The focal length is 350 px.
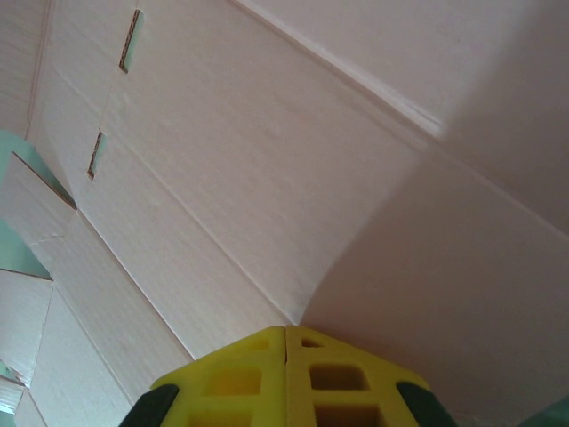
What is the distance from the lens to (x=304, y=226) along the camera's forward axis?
0.290 ft

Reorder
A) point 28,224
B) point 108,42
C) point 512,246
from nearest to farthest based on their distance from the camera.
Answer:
1. point 512,246
2. point 108,42
3. point 28,224

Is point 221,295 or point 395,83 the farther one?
point 221,295

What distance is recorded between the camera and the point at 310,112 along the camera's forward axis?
8.3 centimetres

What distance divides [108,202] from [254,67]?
8.1 centimetres

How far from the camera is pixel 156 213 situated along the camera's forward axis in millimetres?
120

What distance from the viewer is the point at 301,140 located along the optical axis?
8.5 cm

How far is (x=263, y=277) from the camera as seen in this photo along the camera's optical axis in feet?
0.32

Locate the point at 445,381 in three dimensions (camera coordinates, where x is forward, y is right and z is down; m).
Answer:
(0.074, 0.035, 0.036)

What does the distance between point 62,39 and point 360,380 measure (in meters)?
0.16

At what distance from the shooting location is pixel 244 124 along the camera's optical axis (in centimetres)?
9.4

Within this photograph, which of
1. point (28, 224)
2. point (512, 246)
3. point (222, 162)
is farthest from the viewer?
point (28, 224)

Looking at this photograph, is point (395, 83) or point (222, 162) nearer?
point (395, 83)

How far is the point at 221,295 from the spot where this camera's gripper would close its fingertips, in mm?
27

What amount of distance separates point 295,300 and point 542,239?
0.06m

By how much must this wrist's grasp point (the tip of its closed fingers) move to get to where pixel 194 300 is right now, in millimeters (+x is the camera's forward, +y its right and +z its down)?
(22, -30, -7)

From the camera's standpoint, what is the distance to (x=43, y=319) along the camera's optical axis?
17.9 cm

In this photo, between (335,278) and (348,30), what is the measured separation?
0.06 metres

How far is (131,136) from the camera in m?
0.12

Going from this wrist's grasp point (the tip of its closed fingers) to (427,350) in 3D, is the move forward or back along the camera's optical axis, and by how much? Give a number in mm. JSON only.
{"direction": "back", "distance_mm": 17}

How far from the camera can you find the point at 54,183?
155mm

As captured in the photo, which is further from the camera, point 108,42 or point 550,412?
point 108,42

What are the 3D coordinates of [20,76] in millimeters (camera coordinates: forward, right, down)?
(153, -115, -61)

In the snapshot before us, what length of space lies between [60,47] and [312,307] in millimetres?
141

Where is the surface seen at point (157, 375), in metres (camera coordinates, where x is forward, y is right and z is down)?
(0.131, -0.046, 0.061)

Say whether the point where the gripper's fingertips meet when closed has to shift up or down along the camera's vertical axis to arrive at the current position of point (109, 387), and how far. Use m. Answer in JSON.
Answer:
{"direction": "down", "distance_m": 0.041}

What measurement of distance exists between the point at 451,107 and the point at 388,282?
0.04 meters
